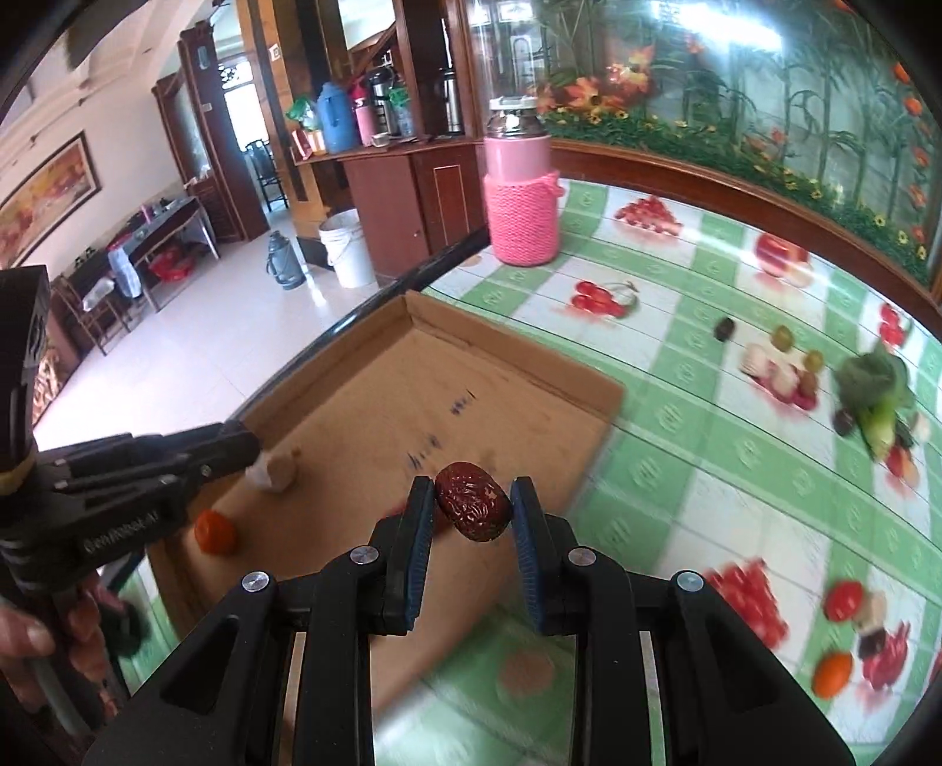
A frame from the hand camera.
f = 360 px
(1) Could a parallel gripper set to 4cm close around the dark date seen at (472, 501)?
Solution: Yes
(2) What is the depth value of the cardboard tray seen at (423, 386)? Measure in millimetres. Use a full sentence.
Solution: The distance from the camera to the cardboard tray seen at (423, 386) is 272mm.
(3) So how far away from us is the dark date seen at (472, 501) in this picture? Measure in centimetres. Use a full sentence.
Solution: From where the picture was taken, the dark date seen at (472, 501) is about 11.2cm away.
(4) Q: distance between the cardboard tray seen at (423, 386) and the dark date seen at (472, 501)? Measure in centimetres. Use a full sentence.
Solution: The distance of the cardboard tray seen at (423, 386) from the dark date seen at (472, 501) is about 16.9cm.
